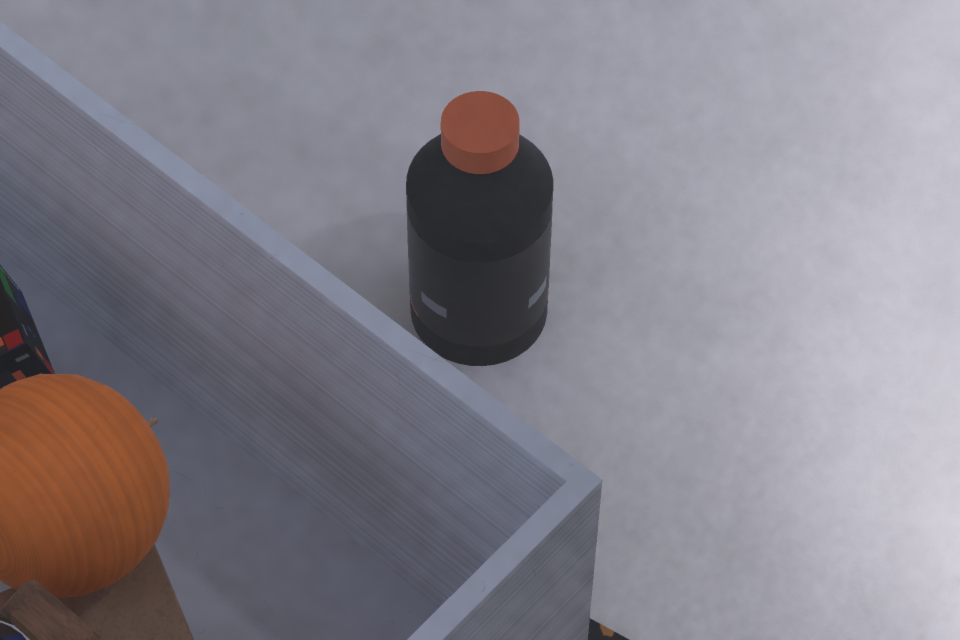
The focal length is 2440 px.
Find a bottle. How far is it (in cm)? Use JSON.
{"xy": [479, 234], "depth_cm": 94.1}
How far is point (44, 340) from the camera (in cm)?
101.6
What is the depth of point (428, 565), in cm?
92.5
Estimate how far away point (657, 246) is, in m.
1.050
